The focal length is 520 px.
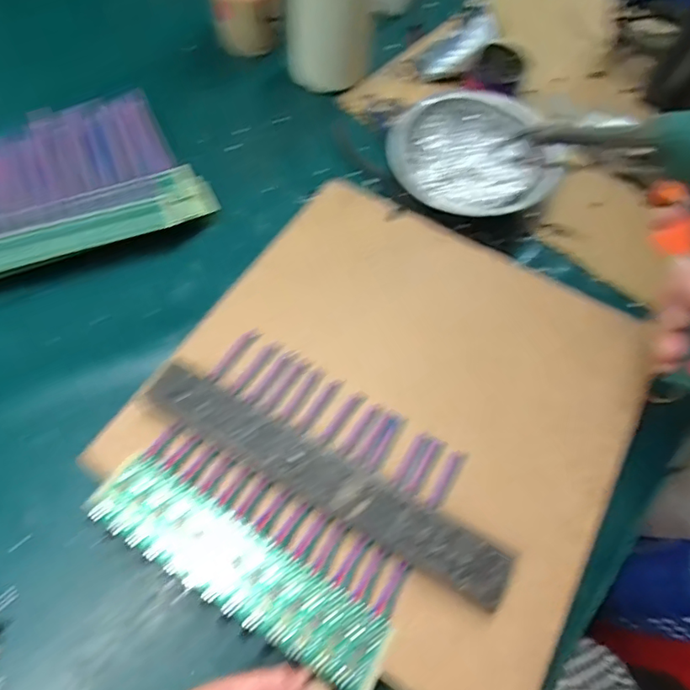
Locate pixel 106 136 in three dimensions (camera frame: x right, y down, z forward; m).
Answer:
(-0.186, -0.163, 0.406)

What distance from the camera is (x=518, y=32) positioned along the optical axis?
0.573 meters

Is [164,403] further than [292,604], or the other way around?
[164,403]

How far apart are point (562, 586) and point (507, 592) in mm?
31

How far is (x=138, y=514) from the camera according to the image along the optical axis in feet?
0.875

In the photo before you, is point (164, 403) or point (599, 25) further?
point (599, 25)

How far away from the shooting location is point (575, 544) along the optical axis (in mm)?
279

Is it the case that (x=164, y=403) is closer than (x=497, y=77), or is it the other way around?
(x=164, y=403)

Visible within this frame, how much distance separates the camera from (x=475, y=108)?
0.439 m

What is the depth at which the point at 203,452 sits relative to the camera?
0.285m

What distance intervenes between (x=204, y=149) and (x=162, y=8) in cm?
21.7

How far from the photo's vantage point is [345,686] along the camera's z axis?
0.237 metres

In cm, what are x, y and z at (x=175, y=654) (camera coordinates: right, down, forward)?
(-8.9, 16.2, 27.3)

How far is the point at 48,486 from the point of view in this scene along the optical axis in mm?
302

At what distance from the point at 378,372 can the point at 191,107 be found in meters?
0.306

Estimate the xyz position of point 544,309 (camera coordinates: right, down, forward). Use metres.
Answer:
(0.130, -0.023, 0.337)

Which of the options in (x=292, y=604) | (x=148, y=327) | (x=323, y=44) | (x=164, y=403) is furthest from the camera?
(x=323, y=44)

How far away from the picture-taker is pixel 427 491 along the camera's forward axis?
10.90 inches

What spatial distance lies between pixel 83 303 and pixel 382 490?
9.72 inches

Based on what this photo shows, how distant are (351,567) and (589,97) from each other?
522 mm

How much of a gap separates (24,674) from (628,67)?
0.638 metres

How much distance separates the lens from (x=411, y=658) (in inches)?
9.69

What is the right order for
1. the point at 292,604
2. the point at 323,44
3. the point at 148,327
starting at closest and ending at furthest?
1. the point at 292,604
2. the point at 148,327
3. the point at 323,44
